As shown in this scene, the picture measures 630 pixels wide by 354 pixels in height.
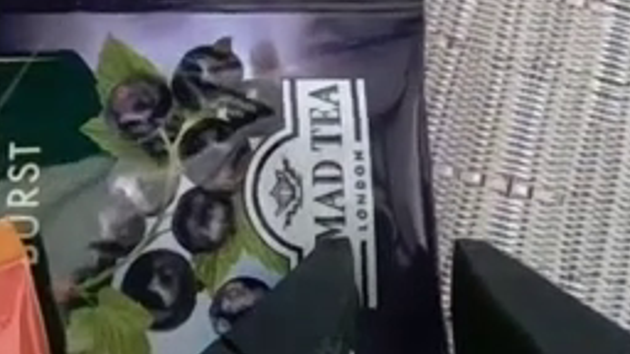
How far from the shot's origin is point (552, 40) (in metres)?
0.119

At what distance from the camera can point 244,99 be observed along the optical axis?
10.7 cm

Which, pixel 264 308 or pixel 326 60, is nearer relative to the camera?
pixel 264 308

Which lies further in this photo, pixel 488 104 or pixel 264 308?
pixel 488 104

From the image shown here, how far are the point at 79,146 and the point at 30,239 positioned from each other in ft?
0.044

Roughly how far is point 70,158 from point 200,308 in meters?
0.026

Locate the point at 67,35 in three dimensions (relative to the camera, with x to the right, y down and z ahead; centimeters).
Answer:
(-3.4, -1.9, 10.7)

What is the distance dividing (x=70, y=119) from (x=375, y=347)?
5.0cm

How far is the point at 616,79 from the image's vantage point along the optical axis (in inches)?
4.70

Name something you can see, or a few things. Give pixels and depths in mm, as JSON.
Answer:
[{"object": "black tea sachet", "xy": [198, 178], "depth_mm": 105}]

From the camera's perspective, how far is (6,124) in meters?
0.103

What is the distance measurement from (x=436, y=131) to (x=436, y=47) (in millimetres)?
13

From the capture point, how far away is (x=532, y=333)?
77 millimetres

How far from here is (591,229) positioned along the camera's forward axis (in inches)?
4.53

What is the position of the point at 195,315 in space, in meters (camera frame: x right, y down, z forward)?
(-0.015, 0.018, 0.103)

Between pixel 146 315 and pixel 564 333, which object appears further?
pixel 146 315

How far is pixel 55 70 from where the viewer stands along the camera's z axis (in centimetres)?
10.6

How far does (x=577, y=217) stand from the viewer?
115 mm
